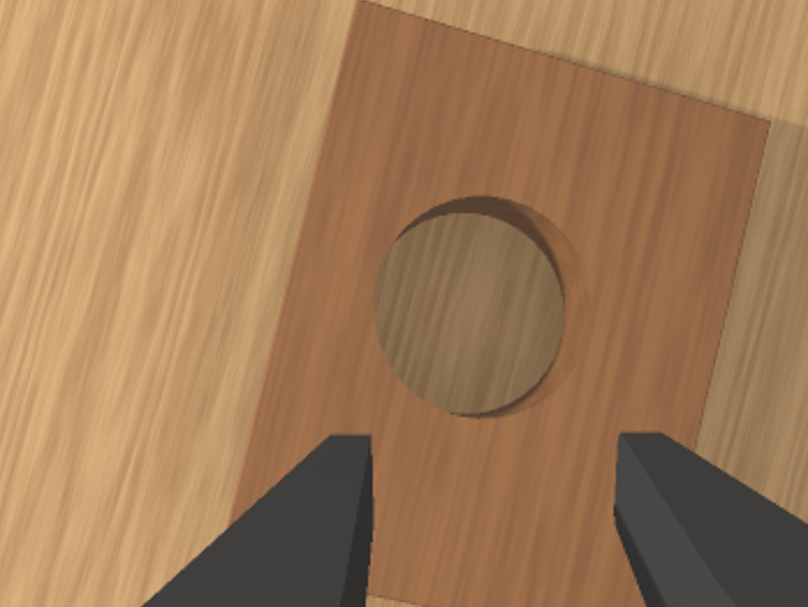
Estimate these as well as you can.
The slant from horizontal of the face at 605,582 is 0 degrees.
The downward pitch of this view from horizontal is 83 degrees.
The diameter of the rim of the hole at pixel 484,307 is 0.044 m.
